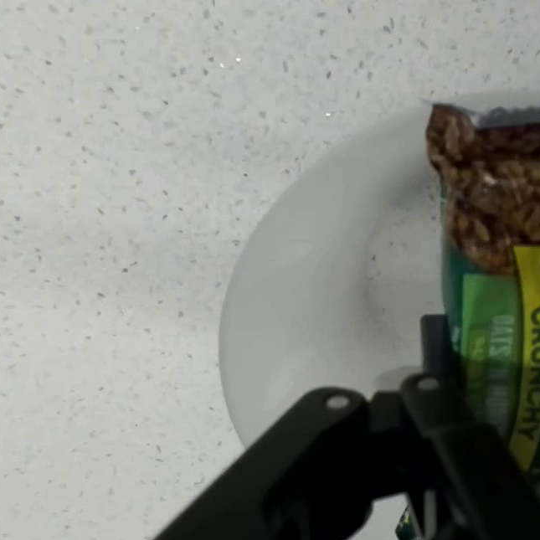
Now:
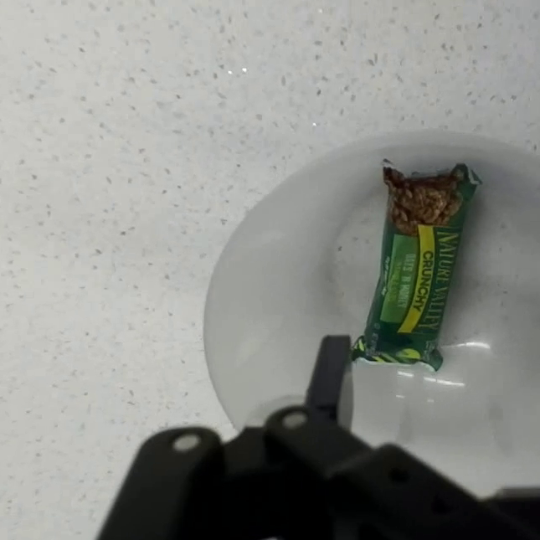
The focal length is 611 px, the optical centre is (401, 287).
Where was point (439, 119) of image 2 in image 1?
[475, 88]
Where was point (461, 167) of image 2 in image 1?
moved
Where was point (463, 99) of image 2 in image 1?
[502, 59]
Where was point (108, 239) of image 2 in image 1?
[109, 279]
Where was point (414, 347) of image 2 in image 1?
moved
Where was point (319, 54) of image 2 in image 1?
[323, 27]
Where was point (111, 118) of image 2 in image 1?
[93, 138]
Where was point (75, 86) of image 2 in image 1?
[47, 106]
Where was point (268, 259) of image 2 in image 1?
[290, 280]
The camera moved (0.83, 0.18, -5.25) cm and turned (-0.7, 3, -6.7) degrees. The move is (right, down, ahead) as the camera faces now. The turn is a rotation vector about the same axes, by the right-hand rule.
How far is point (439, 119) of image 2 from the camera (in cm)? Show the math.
In image 1: (475, 88)
Lens distortion: small
Corrected for the turn = (475, 88) rotated by (0.7, -3, 6.7) degrees = (466, 89)
Parallax in y = 89 - 119 = -30 px
Pixels from centre = 89 - 287 = -198 px
Depth = (focal length × move down - pixels from centre × move ahead) / parallax = (611 × 0.18 - (-198) × (-5.25)) / (-30) = (109.98 - 1039.5) / (-30) = -929.52 / (-30) = 31.0 cm
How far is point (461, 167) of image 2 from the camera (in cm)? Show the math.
In image 1: it moved, so can't triangulate
Estimated depth ≈ 26.9 cm
